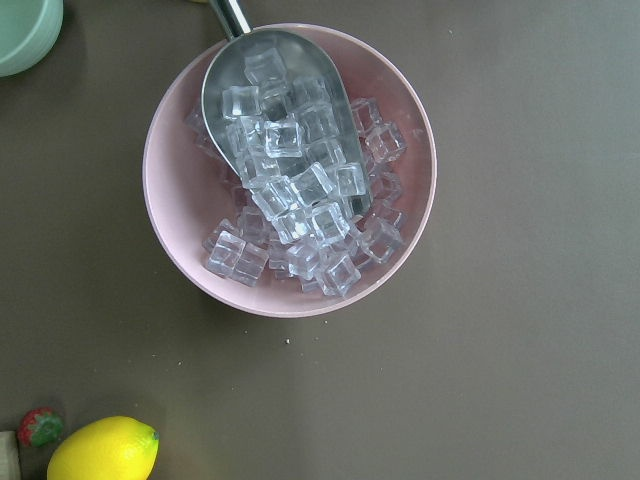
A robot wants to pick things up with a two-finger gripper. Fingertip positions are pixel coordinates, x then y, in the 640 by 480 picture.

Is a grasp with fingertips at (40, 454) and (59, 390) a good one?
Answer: Yes

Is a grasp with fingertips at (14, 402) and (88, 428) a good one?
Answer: Yes

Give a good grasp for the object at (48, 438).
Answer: [[35, 394], [64, 451]]

